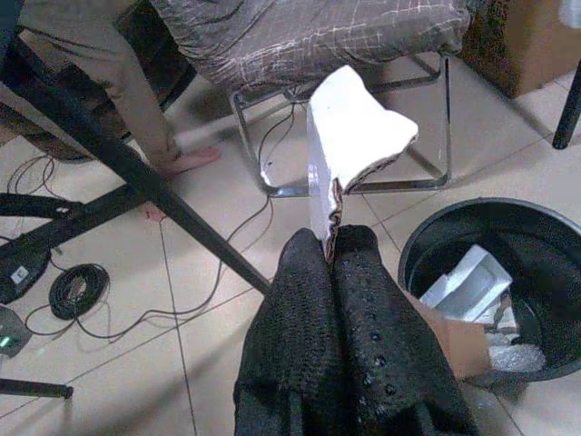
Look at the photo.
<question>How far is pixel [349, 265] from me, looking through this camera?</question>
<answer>It's about 7.4 cm away.</answer>
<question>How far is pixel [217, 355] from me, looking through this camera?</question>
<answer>It's about 80.6 cm away.</answer>
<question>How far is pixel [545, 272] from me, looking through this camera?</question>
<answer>It's about 54.0 cm away.</answer>
